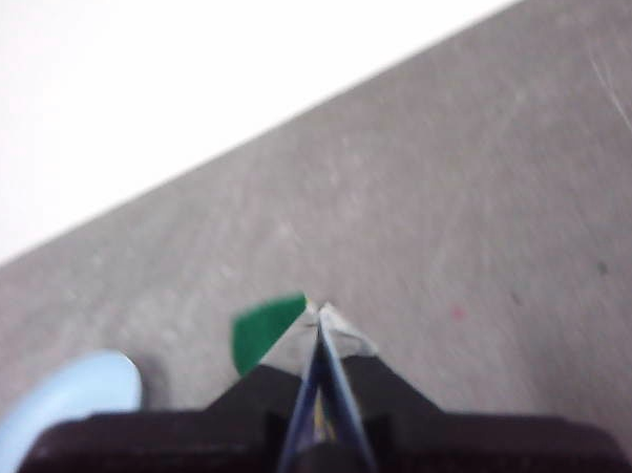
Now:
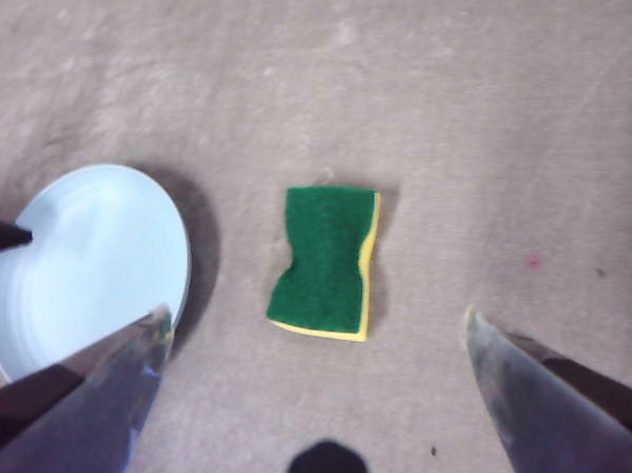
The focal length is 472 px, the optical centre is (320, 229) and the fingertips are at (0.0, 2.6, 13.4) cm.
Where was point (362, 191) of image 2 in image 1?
[295, 299]
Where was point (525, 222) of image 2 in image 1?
[442, 289]
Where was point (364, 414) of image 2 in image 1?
out of view
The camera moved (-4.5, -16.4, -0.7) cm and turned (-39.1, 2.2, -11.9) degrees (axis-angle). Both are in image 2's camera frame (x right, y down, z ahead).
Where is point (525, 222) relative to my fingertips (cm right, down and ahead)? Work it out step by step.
In image 1: (442, 289)
Lens distortion: small
With the camera's turn undone = (442, 289) rotated by (39.1, -2.2, 11.9) degrees = (459, -32)
Disparity in y = -32 - 222 = -254 px
Pixels from centre = -32 - 229 = -261 px
Depth = (focal length * move down - pixels from centre * move ahead) / disparity = (472 * (-16.4) - (-261) * (-0.7)) / (-254) = (-7740.8 - 182.7) / (-254) = -7923.5 / (-254) = 31.2 cm
Right of the camera = (x - centre x) * depth / focal length = (525 - 320) * 31.2 / 472 = 13.6 cm
Down from the camera = (y - centre y) * depth / focal length = (222 - 229) * 31.2 / 472 = -0.5 cm
From the fingertips = (right, down, depth) - fingertips = (13.6, -0.5, 31.2) - (0.0, 2.6, 13.4) = (13.6, -3.1, 17.8) cm
Is that point where the fingertips would close? no
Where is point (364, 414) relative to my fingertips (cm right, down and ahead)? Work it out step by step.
In image 1: out of view, so can't triangulate
Estimated depth: about 30.8 cm
Right of the camera = (x - centre x) * depth / focal length = (364 - 320) * 30.8 / 472 = 2.9 cm
Down from the camera = (y - centre y) * depth / focal length = (414 - 229) * 30.8 / 472 = 12.1 cm
From the fingertips = (right, down, depth) - fingertips = (2.9, 12.1, 30.8) - (0.0, 2.6, 13.4) = (2.9, 9.5, 17.4) cm
Is that point where the fingertips would close? no
